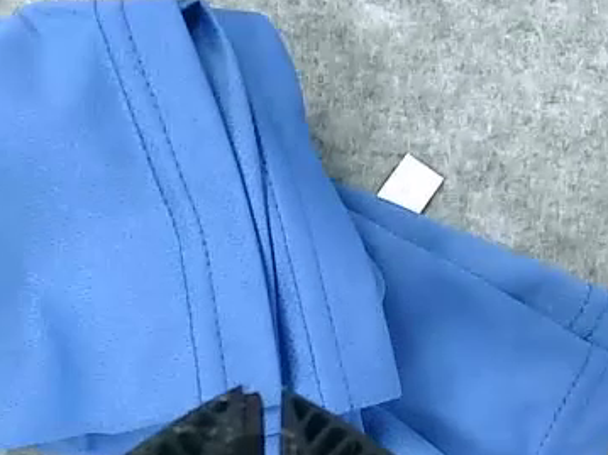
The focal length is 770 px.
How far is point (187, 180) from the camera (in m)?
0.187
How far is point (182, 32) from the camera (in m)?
0.187
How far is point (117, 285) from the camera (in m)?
0.190
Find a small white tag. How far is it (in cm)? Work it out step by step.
Location: (412, 183)
Opposite edges: (391, 172), (433, 201)
Size in the image = √((433 − 391)² + (201 − 172)²) = 51 px
Actual size ≈ 1.5 cm
Distance = focal length × actual size ÷ size in the image = 770 × 1.5 ÷ 51 = 22.6 cm
